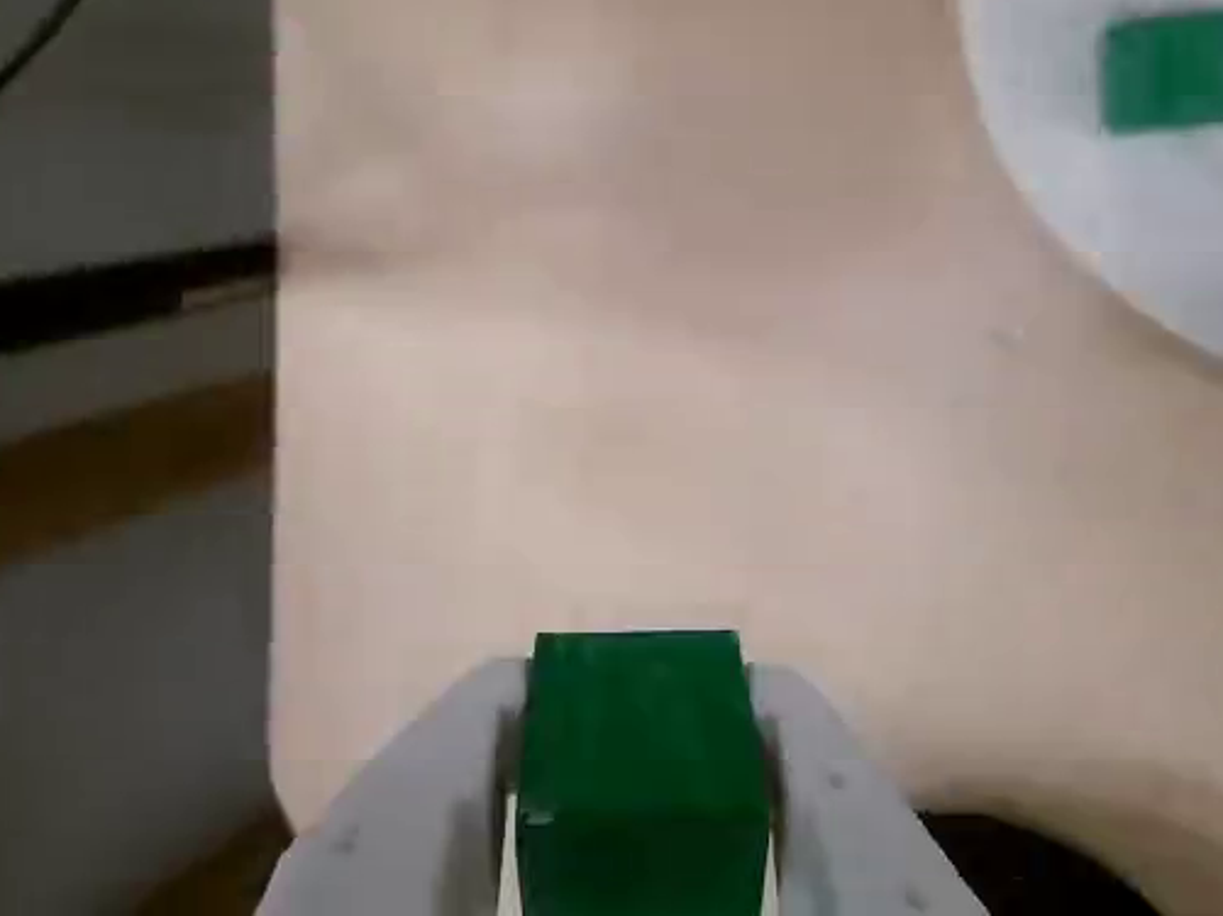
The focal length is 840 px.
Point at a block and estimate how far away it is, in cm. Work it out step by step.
Pixel: (1175, 67)
Opposite edges: (1171, 15), (1180, 129)
Size in pixels = sqrt((1180 - 1171)^2 + (129 - 15)^2) = 114 px
Real size ≈ 2.0 cm
Distance from the camera = focal length * real size / size in pixels = 840 * 2.0 / 114 = 14.7 cm
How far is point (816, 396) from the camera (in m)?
0.207
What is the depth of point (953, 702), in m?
0.211
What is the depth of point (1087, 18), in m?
0.159
